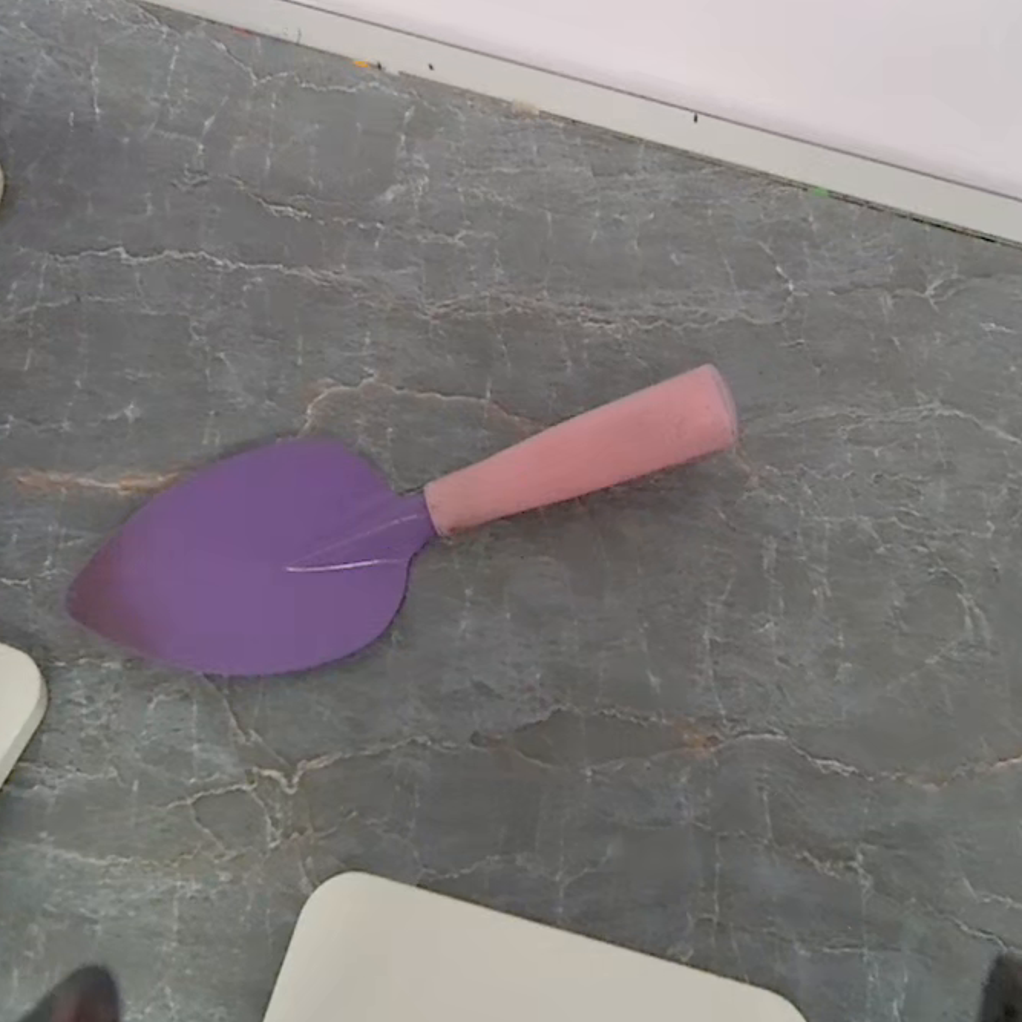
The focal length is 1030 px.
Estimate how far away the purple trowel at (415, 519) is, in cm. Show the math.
True size ≈ 20.8 cm
Opposite edges: (75, 617), (736, 428)
Size in the image = √((736 − 75)² + (617 − 428)²) = 687 px
Distance from the camera = focal length × true size / size in the image = 1030 × 20.8 / 687 = 31.2 cm
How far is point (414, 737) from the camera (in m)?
0.316
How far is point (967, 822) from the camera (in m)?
0.317
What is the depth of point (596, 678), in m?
0.327
